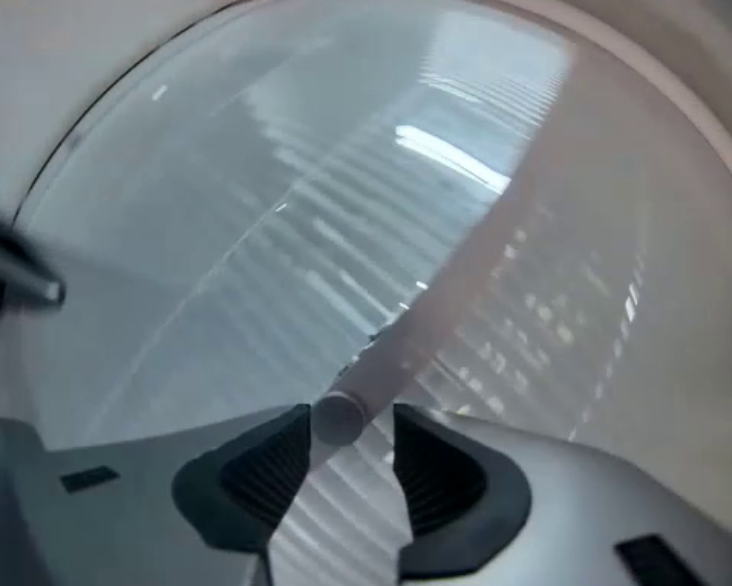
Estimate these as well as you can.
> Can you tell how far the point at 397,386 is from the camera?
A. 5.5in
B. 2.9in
A. 5.5in
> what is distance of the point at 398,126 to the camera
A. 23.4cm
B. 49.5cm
A. 23.4cm
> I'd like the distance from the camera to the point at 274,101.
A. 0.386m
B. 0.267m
B. 0.267m
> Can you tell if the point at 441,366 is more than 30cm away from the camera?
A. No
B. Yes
A. No
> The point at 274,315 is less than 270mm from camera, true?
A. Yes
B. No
A. Yes
